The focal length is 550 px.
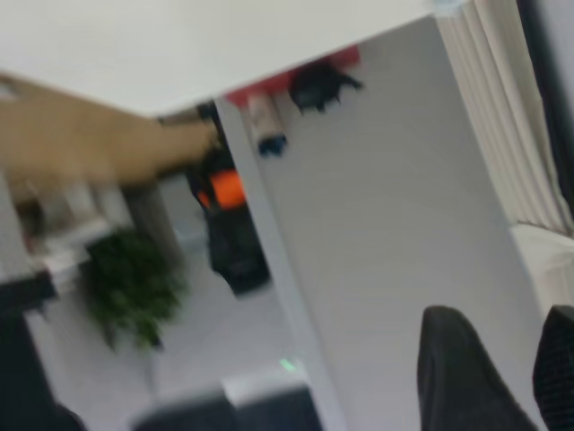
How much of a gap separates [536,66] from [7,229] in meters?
2.65

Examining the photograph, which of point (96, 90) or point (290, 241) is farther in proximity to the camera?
point (290, 241)

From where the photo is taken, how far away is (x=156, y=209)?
14.133 ft

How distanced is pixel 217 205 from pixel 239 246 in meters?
0.28

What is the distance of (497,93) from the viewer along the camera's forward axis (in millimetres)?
1105

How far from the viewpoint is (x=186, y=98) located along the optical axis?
26.07 inches

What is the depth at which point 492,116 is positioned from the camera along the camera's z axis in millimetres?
1147

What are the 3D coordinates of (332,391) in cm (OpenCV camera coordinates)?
(11.3, 48.5, 158.1)

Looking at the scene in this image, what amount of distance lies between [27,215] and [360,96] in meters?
3.09

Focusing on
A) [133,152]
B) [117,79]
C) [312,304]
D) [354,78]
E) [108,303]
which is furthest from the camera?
[108,303]

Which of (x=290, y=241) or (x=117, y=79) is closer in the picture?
(x=117, y=79)

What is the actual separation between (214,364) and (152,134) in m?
1.93

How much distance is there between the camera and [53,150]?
3.22m

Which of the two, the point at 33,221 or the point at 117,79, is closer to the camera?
the point at 117,79

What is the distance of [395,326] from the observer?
1.51 m

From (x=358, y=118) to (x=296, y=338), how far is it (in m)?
0.65

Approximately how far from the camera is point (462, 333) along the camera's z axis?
111 millimetres

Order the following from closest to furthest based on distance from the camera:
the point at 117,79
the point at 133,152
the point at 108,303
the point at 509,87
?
the point at 117,79 → the point at 509,87 → the point at 133,152 → the point at 108,303

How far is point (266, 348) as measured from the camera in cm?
420.5

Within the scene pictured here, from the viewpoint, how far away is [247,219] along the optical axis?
3245 mm

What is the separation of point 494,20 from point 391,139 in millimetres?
427

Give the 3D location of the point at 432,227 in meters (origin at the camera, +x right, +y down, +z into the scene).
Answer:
(0.368, 0.014, 1.451)

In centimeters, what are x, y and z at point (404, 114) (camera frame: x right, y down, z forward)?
(28.9, -27.8, 142.1)
